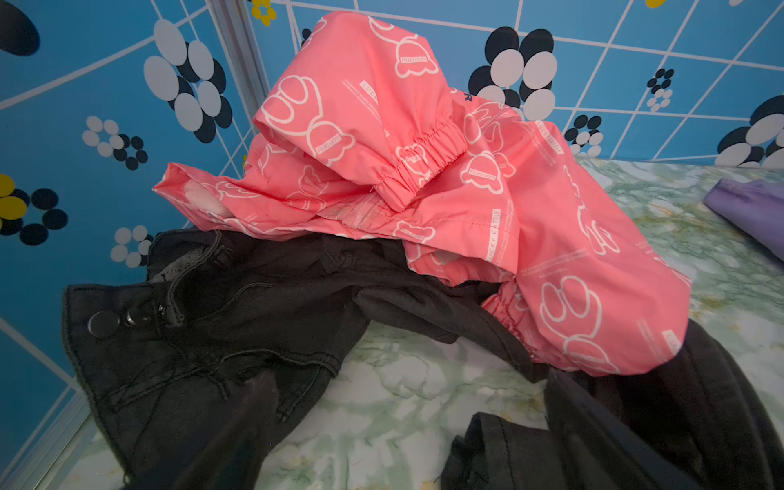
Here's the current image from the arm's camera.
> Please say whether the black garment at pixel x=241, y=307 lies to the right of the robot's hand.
no
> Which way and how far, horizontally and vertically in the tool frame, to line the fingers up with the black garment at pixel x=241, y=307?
15 cm to the left / 8 cm down
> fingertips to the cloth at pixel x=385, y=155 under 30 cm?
yes
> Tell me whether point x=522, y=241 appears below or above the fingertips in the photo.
above
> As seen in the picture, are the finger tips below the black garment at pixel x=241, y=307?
yes
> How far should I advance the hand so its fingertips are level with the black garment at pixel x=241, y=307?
13 cm
